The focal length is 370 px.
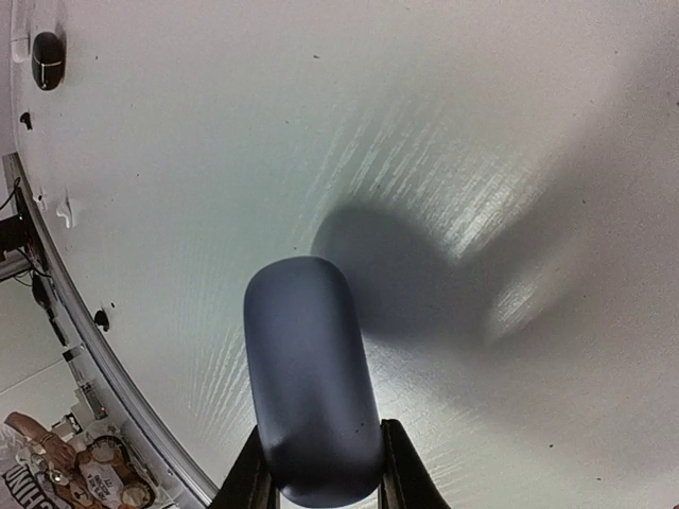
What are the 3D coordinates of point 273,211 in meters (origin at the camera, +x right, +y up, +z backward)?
(-0.019, 0.014, -0.117)

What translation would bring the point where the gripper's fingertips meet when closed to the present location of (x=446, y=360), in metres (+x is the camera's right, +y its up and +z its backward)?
(0.032, 0.023, -0.002)

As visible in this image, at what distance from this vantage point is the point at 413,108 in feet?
0.252

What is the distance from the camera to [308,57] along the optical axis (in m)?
0.088

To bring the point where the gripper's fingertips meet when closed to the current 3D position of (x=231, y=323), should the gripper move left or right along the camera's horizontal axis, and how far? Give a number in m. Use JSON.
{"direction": "left", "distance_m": 0.045}

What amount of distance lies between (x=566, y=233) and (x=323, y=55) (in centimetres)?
7.3

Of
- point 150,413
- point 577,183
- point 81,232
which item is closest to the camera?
point 577,183

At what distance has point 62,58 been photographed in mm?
205

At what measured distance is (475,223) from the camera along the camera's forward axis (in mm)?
78

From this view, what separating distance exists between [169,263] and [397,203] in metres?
0.139

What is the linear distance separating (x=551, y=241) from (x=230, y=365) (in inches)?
6.30

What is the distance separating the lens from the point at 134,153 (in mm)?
167

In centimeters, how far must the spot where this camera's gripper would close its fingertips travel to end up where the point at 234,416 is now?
13.4

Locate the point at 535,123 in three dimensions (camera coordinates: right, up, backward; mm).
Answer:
(41, 26, -62)

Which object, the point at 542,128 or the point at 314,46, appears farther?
the point at 314,46

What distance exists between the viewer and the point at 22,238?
1.665 ft

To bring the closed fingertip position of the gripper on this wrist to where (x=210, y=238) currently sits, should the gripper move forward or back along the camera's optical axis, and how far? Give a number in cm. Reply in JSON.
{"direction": "forward", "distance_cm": 5.2}

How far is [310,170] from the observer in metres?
0.102

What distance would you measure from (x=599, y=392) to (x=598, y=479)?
0.036 metres

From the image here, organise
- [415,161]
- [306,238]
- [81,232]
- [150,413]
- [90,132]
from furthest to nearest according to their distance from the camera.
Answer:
[150,413], [81,232], [90,132], [306,238], [415,161]

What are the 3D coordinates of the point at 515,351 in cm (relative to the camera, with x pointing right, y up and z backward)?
(4.6, -2.4, -8.2)

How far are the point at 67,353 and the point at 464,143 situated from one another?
3.647 feet

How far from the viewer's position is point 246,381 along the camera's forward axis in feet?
0.571

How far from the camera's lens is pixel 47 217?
43.4cm

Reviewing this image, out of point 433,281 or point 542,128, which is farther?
point 433,281

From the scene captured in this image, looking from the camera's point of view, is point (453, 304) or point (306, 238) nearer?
point (453, 304)

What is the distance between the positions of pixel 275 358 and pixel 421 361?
0.156 feet
